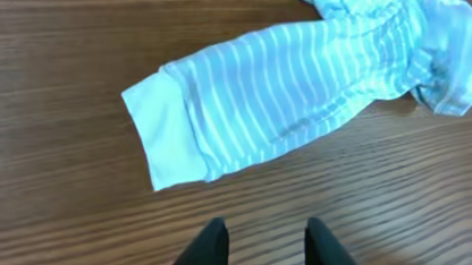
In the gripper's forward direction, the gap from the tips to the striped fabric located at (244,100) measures 14.9 centimeters.
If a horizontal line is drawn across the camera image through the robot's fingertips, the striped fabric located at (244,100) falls above it.
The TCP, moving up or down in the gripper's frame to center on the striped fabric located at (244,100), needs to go 3.2 centimeters down.
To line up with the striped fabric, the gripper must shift left.
